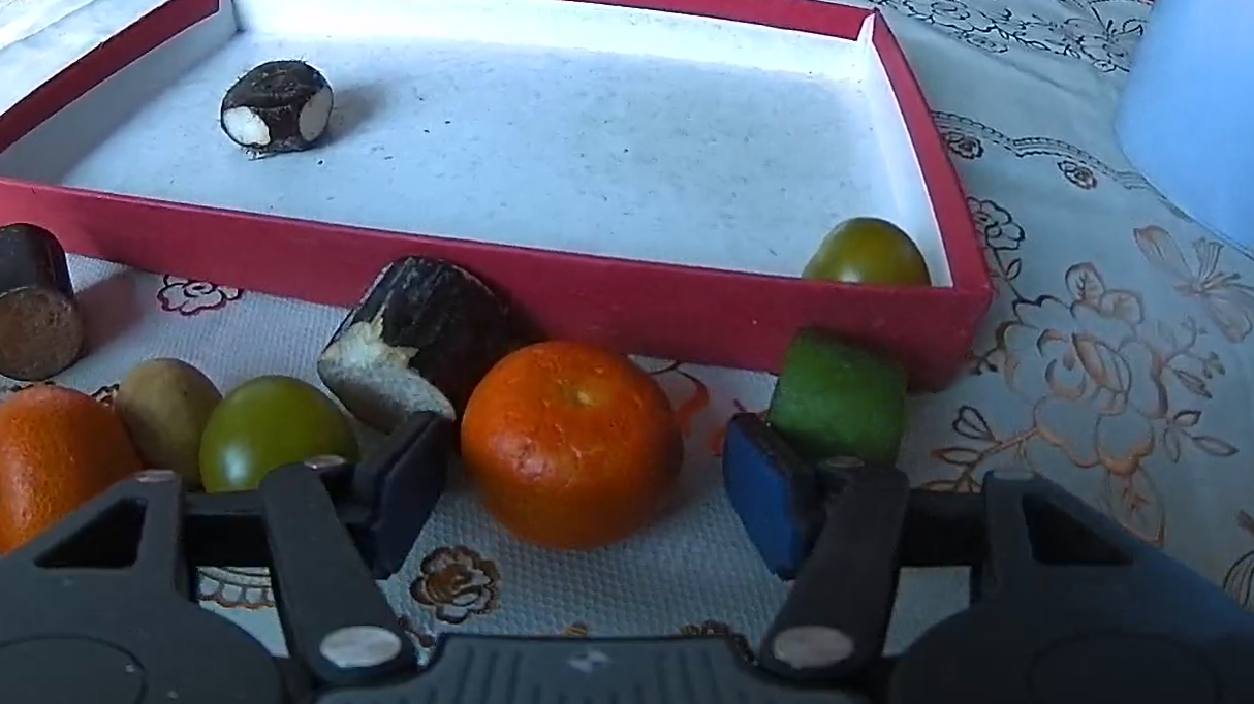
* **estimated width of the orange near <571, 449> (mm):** 41
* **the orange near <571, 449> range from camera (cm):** 14
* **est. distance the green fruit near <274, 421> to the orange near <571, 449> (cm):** 6
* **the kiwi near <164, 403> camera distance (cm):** 14
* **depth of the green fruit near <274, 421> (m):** 0.14
